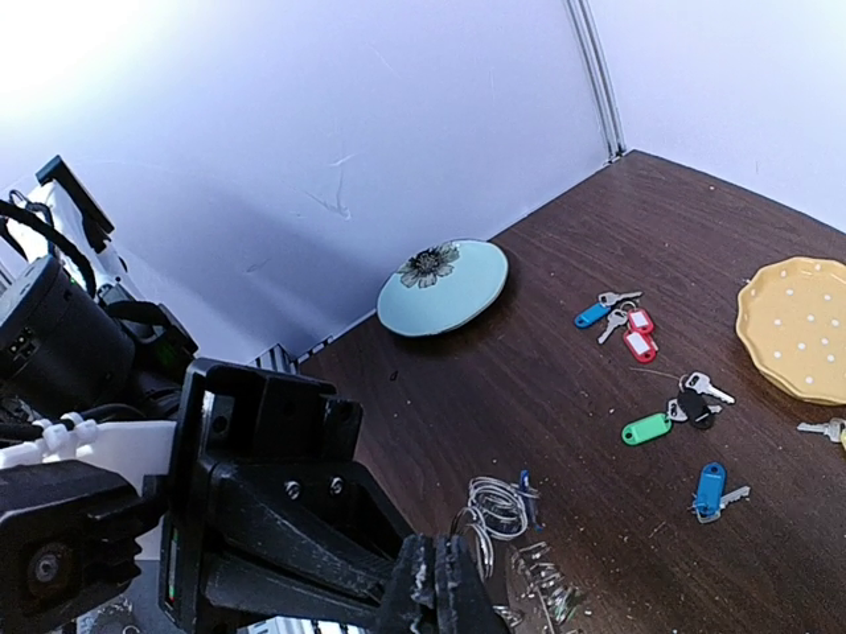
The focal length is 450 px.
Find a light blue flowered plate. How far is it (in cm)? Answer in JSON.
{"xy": [451, 280], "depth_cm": 65.3}
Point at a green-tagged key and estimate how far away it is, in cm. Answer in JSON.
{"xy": [644, 429], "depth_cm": 37.6}
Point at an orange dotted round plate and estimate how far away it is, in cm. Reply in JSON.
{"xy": [791, 307], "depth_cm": 37.4}
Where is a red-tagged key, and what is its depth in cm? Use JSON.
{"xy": [641, 344], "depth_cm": 44.3}
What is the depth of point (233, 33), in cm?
47.9
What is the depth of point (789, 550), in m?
0.239
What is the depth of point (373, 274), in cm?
73.4
